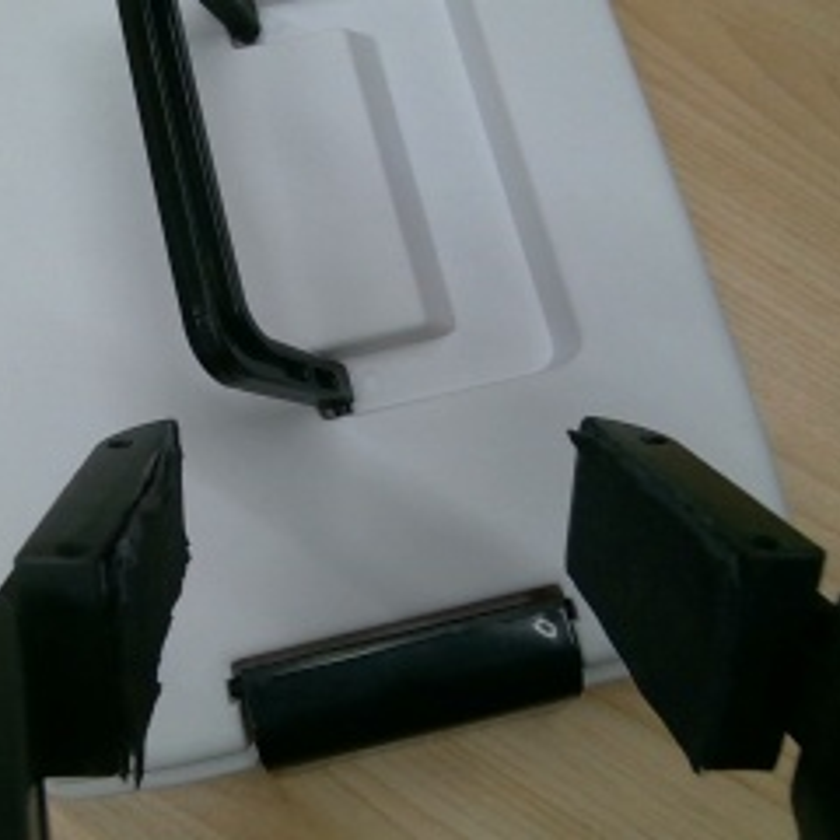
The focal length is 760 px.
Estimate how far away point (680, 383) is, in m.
0.174
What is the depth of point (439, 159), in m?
0.189
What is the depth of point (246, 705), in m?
0.157
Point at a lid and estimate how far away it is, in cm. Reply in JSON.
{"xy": [99, 260], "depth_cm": 18.2}
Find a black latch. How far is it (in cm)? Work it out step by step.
Location: (411, 680)
Opposite edges: (243, 718), (576, 635)
Apparent size = √((576 - 243)² + (718 - 635)²) = 343 px
Real size ≈ 7.0 cm
Depth = focal length · real size / apparent size = 760 · 7.0 / 343 = 15.5 cm
